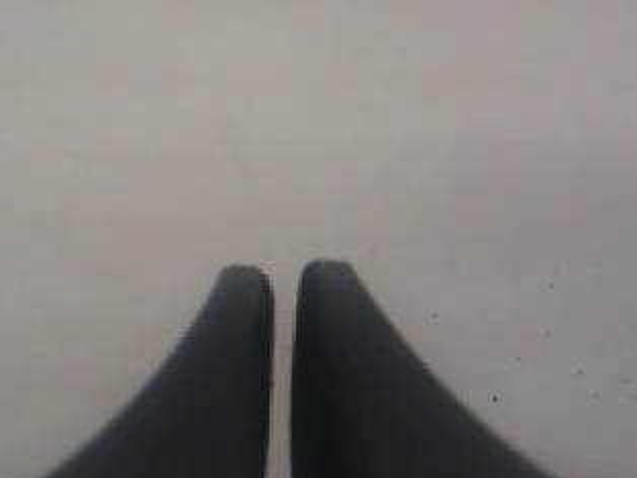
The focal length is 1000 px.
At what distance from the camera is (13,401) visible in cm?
36.5

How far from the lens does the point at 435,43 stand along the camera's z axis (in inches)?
23.27

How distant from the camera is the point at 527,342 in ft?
1.337

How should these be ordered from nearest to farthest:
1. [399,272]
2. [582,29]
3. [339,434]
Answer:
1. [339,434]
2. [399,272]
3. [582,29]

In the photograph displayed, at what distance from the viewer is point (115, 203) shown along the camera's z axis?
45.2 centimetres

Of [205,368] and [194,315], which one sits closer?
[205,368]

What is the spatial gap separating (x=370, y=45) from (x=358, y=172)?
12.8cm

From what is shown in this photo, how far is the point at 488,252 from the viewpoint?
44.7 centimetres

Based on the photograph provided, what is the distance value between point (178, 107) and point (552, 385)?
0.235 meters

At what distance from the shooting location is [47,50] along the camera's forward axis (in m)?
0.549

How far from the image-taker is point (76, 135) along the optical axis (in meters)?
0.489

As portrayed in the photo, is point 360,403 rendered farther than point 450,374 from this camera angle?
No

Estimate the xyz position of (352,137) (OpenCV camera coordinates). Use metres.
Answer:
(0.017, -0.051, 0.506)

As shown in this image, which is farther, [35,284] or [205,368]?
[35,284]

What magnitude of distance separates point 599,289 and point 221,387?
0.370 metres

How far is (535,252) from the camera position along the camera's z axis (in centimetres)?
45.0

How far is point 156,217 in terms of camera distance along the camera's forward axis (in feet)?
1.465

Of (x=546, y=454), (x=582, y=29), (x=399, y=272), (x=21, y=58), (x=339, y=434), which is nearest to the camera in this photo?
(x=339, y=434)

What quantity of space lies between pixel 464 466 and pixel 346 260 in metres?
0.358

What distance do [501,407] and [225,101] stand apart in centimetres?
22.6

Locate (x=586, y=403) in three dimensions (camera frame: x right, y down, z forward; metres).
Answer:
(0.099, 0.060, 0.386)

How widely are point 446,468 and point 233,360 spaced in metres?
0.024

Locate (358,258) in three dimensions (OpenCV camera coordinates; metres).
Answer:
(0.017, 0.008, 0.437)
